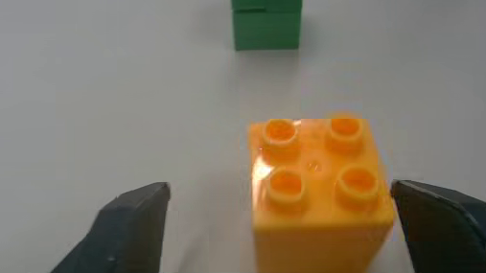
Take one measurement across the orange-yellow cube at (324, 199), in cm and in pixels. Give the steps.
Actual span ~ 3.0 cm
Endpoints: (252, 203), (389, 197)
Apparent span = sqrt((389 - 252)**2 + (203 - 197)**2) = 137 px
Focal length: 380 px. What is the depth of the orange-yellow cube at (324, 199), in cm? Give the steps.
Distance = focal length * actual span / apparent span = 380 * 3.0 / 137 = 8.3 cm
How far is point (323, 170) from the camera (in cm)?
8.8
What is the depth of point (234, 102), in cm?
16.0
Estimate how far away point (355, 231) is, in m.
0.08
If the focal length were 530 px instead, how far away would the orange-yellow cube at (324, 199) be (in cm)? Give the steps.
Distance = focal length * actual span / apparent span = 530 * 3.0 / 137 = 11.6 cm
